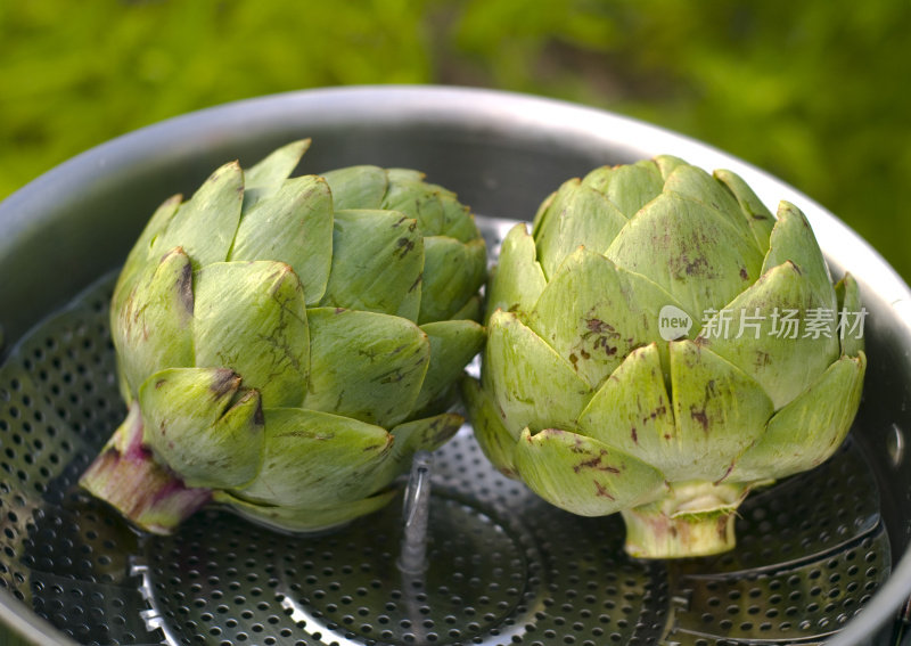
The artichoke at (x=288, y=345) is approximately 88 mm in width.
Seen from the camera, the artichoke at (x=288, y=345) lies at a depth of 377 mm.
